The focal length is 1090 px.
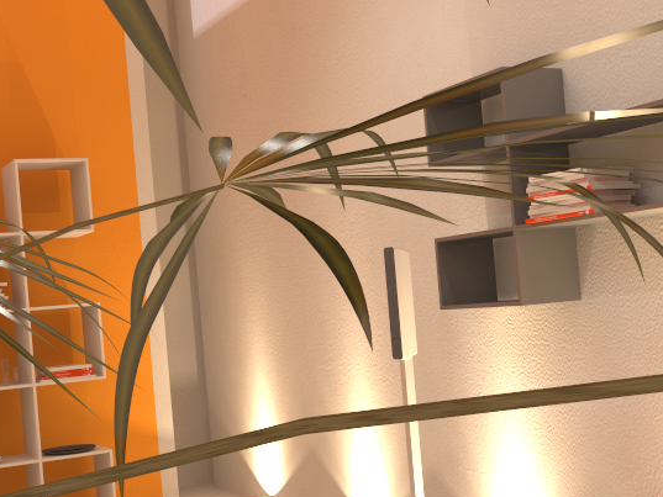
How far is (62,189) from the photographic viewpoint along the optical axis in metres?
6.28

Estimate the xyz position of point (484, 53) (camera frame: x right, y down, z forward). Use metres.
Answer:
(0.57, -0.73, 4.13)

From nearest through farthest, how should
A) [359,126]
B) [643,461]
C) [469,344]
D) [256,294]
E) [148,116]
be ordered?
1. [359,126]
2. [643,461]
3. [469,344]
4. [256,294]
5. [148,116]

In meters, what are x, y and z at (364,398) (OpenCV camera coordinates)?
(0.16, 0.70, 5.08)

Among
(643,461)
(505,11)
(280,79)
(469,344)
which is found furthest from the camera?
(280,79)

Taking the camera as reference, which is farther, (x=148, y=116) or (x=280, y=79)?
(x=148, y=116)

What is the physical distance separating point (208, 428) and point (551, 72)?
4.11 m

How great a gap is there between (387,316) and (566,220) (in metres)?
1.61

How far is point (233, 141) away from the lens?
629 centimetres

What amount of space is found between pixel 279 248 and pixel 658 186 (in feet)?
9.09

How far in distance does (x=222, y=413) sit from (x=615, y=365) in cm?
355

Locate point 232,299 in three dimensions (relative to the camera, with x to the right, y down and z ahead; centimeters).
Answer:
(-58, 30, 644)

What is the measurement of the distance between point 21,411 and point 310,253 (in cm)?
190

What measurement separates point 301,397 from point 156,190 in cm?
204

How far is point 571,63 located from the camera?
3702 mm

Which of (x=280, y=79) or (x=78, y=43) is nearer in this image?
(x=280, y=79)

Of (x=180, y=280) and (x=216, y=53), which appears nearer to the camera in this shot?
(x=216, y=53)

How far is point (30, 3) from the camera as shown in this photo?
6283mm

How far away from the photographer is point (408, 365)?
4.32 metres

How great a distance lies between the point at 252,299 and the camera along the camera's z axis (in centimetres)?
618

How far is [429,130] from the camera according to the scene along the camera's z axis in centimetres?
404

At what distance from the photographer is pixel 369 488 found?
508 cm

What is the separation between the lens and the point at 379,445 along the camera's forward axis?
498 cm
